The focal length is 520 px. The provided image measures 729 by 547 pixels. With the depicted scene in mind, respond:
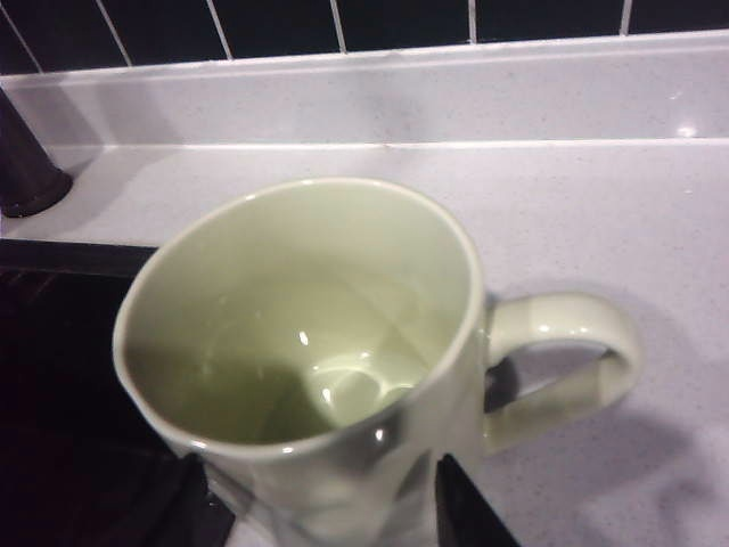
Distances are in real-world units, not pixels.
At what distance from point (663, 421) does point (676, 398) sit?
0.036ft

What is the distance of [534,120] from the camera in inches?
11.72

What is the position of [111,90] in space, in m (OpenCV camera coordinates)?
(-0.179, -0.125, 0.358)

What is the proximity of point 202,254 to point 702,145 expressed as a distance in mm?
271

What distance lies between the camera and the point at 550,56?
0.273 meters

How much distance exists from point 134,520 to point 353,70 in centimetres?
27.5

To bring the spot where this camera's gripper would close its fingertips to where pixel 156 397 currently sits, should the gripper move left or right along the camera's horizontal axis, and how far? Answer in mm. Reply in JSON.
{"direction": "left", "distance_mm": 44}

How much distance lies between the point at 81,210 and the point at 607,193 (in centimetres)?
32.1

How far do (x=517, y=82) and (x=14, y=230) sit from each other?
32.8 cm

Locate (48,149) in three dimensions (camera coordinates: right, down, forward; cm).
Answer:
(-25.5, -9.6, 41.0)

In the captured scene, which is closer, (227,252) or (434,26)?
(227,252)

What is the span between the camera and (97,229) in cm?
32.3

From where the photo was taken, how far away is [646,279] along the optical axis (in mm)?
225

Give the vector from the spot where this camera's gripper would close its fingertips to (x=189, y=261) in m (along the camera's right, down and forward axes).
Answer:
(-0.042, -0.040, 0.051)

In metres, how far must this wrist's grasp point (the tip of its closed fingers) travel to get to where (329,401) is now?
0.094

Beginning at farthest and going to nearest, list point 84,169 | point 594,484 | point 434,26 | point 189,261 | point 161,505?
point 84,169 > point 434,26 > point 594,484 > point 189,261 > point 161,505

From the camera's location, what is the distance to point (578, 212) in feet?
0.858

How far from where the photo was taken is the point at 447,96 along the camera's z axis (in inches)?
11.83

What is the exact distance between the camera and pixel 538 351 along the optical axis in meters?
0.207

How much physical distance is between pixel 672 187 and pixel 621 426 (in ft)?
0.467

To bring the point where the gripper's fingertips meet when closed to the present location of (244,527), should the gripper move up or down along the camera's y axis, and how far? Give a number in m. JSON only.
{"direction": "down", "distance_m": 0.050}

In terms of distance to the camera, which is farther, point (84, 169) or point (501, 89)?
point (84, 169)

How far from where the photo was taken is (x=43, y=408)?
0.226 m

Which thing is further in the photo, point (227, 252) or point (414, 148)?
point (414, 148)

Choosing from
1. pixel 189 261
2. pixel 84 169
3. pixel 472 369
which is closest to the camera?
pixel 472 369

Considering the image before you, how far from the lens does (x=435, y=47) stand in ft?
0.975

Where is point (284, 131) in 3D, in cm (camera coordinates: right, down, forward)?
(-5.8, -9.3, 34.4)
